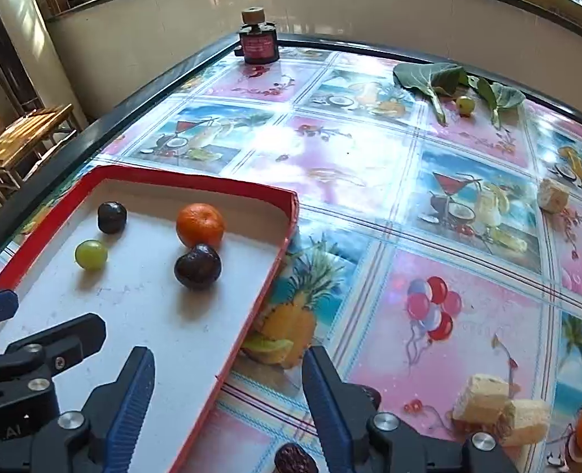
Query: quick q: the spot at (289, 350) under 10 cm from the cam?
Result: Nope
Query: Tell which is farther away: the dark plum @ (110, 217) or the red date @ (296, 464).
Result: The dark plum
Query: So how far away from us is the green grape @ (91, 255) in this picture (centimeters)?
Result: 22.1 cm
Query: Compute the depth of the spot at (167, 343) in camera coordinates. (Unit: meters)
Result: 0.194 m
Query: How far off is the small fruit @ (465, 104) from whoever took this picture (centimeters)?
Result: 35.8 cm
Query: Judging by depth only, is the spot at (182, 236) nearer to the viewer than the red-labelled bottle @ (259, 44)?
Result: Yep
